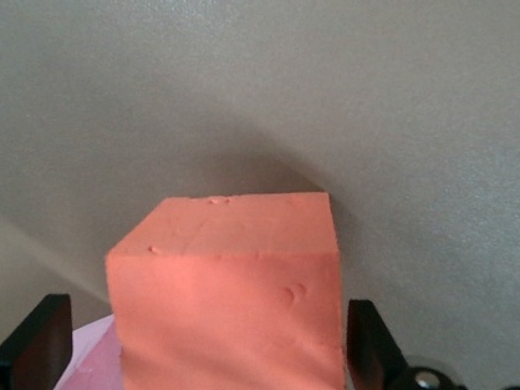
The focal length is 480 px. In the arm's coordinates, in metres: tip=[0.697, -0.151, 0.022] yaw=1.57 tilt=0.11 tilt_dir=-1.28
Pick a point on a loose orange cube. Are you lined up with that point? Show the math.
Loose orange cube: pixel (227, 324)
Spot straight below the gripper: (210, 324)
Error right in the picture ≈ 0.010 m
Error up in the picture ≈ 0.017 m
Picture right, in the arm's axes = (cos(yaw), sin(yaw)) = (cos(1.57), sin(1.57)) = (0.001, 1.000)
Picture up, in the arm's axes = (-sin(yaw), cos(yaw)) = (-1.000, 0.001)
Move = error right × picture right + error up × picture up = 0.010 × (0.001, 1.000) + 0.017 × (-1.000, 0.001) = (-0.017, 0.010) m
Goal = tip + move = (0.697, -0.151) + (-0.017, 0.010) = (0.680, -0.141) m
Distance to move = √((-0.017)² + 0.010²) = 0.01972 m
Lined up (within 0.02 m)? 0.01972 < 0.02, so yes
